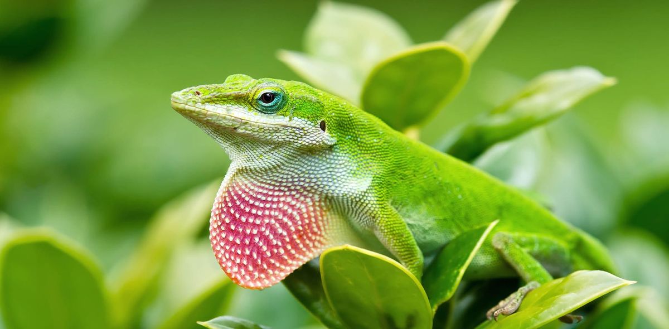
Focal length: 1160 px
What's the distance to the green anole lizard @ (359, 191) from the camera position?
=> around 15.6 cm
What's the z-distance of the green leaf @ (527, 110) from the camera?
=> around 16.8 cm
